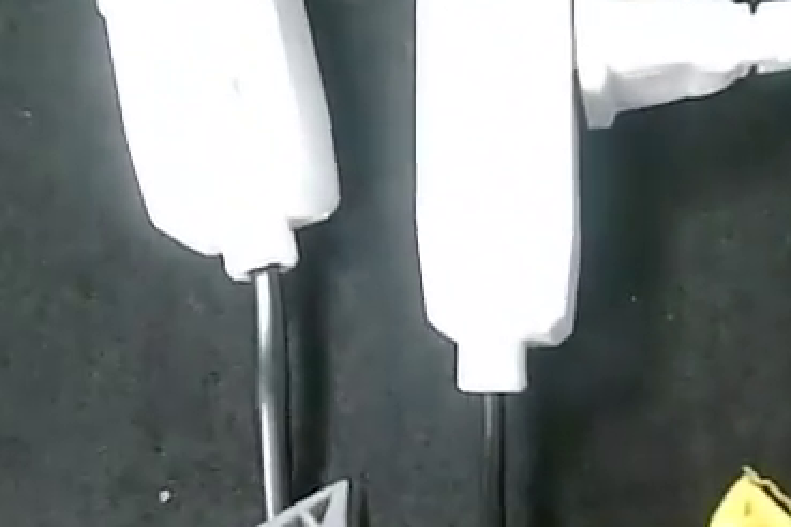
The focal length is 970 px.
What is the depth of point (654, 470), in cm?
13.5
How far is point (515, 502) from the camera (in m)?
0.140
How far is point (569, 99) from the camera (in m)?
0.121
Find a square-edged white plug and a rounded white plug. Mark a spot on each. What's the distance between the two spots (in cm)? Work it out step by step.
Square-edged white plug: pixel (496, 155), depth ≈ 12.1 cm
Rounded white plug: pixel (204, 61), depth ≈ 13.8 cm
Gap across the image ≈ 4.3 cm
Depth gap = 13.8 - 12.1 = 1.7 cm
Straight-line distance = √(gap across the image² + depth gap²) = √(4.3² + 1.7²) = 4.6 cm
